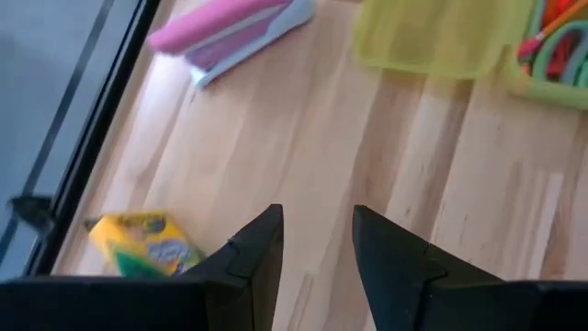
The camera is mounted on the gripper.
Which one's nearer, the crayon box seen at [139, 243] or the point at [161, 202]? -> Between the crayon box seen at [139, 243] and the point at [161, 202], the one more in the foreground is the crayon box seen at [139, 243].
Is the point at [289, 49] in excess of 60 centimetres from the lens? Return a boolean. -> false
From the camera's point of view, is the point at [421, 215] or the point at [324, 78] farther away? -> Of the point at [324, 78] and the point at [421, 215], the camera is farther from the point at [324, 78].
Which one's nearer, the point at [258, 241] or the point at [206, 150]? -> Checking the point at [258, 241] against the point at [206, 150], the one with less depth is the point at [258, 241].
